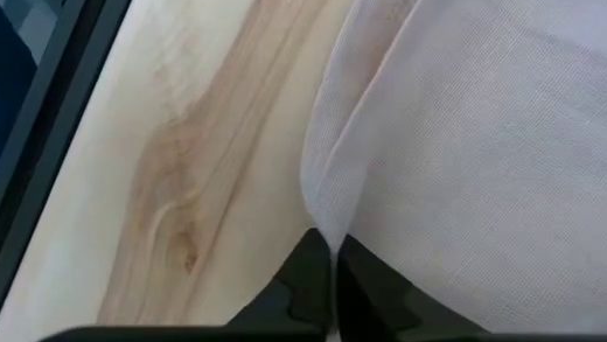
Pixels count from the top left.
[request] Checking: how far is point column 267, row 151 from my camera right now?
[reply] Its depth is about 10 cm.
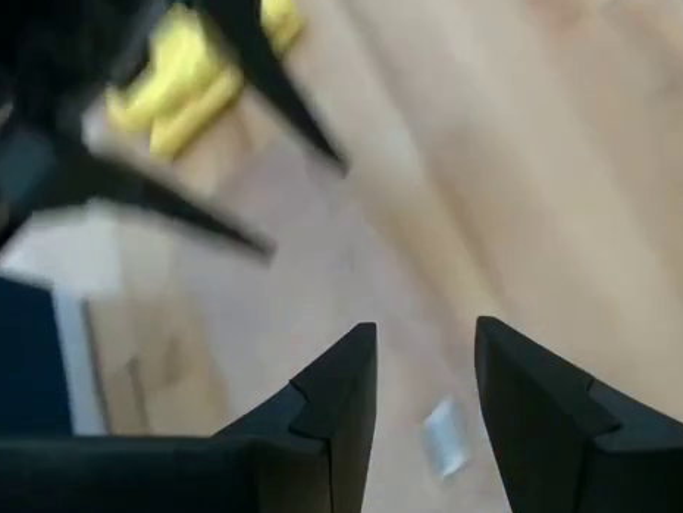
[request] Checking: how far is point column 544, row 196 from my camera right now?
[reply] Its depth is about 21 cm.
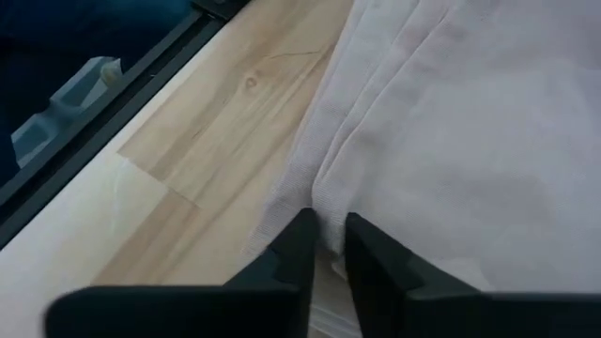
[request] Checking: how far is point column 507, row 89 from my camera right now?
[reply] Its depth is about 15 cm.
